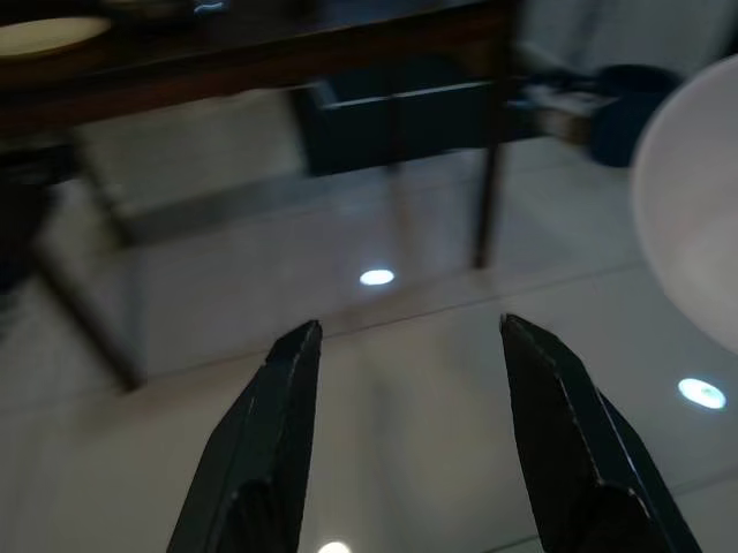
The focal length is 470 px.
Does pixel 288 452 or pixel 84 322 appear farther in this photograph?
pixel 84 322

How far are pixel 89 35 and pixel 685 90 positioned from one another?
91.7 cm

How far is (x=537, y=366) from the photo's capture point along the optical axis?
89 millimetres

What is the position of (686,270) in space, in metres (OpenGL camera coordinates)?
(0.124, 0.002, -0.187)

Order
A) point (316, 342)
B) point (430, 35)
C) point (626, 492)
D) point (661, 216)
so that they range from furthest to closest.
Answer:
point (430, 35) > point (661, 216) > point (316, 342) > point (626, 492)

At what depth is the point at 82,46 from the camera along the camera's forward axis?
0.79 metres

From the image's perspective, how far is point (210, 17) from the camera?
849 millimetres

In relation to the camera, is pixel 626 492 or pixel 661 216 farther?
pixel 661 216

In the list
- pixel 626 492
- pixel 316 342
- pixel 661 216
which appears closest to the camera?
pixel 626 492

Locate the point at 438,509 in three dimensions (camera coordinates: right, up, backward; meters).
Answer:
(0.112, -0.398, -0.807)

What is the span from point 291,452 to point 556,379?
4.6 centimetres

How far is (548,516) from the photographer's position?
0.08 m

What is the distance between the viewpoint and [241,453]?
0.230 feet

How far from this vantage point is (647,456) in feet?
0.22

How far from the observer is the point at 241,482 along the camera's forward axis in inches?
2.58

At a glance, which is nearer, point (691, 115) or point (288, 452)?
point (288, 452)

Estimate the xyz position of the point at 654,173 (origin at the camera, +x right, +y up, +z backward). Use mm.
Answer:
(111, 40, -188)

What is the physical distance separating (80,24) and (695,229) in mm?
1001

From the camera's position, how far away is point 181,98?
0.78 metres

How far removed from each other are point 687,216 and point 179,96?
782 millimetres

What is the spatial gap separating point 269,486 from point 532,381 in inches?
2.03

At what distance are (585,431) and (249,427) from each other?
5.1 cm

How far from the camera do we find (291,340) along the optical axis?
11.2 centimetres
